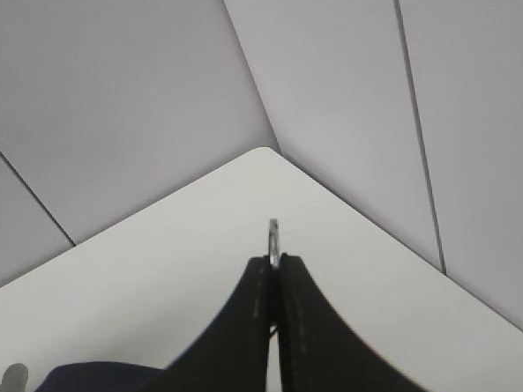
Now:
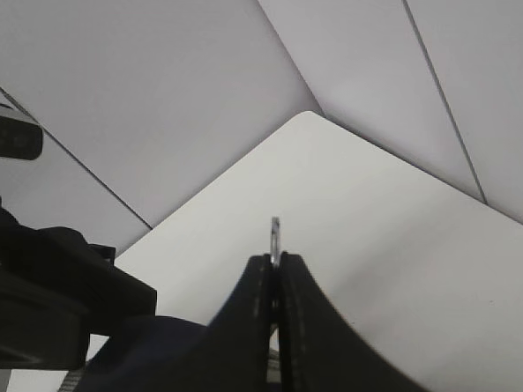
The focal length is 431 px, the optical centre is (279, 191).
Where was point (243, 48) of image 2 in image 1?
[212, 73]
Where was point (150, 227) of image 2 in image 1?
[73, 244]
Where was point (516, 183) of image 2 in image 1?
[485, 259]
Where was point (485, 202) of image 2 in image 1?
[445, 272]
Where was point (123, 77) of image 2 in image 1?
[75, 76]
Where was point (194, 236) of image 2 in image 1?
[124, 261]
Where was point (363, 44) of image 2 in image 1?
[347, 93]
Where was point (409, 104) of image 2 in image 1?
[383, 161]
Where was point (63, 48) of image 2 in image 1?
[14, 32]
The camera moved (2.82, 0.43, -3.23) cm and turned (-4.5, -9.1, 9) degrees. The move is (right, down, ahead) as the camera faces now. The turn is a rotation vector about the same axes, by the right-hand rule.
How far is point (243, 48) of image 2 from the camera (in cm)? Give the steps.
In image 1: (212, 73)
Lens distortion: small
Without the rotation = (212, 73) rotated by (4.5, 9.1, -9) degrees = (260, 45)
Shift in x = 260 - 243 = 17 px
Pixels from centre = 260 - 279 = -19 px
Depth = (focal length · move right - pixels from centre · move ahead) / shift = (431 · 2.82 - (-19) · (-3.23)) / 17 = (1215.42 - 61.37) / 17 = 1154.05 / 17 = 67.9 cm
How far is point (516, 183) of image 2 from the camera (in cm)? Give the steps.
In image 1: (485, 259)
Lens distortion: small
Without the rotation = (485, 259) rotated by (4.5, 9.1, -9) degrees = (581, 188)
Shift in x = 581 - 516 = 65 px
Pixels from centre = 581 - 279 = 302 px
Depth = (focal length · move right - pixels from centre · move ahead) / shift = (431 · 2.82 - 302 · (-3.23)) / 65 = (1215.42 - (-975.46)) / 65 = 2190.88 / 65 = 33.7 cm
